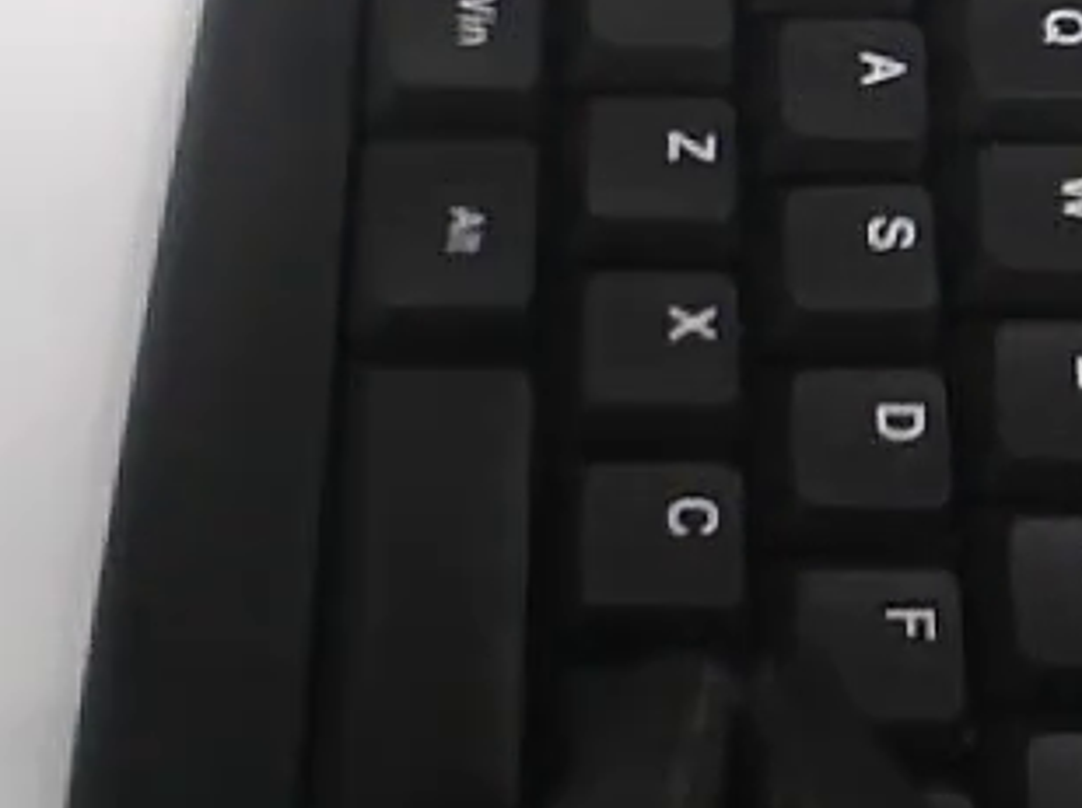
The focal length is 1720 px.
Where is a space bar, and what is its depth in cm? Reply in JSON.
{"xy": [418, 701], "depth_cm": 14.6}
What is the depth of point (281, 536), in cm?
15.3
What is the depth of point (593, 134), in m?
0.165
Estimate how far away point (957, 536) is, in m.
0.155
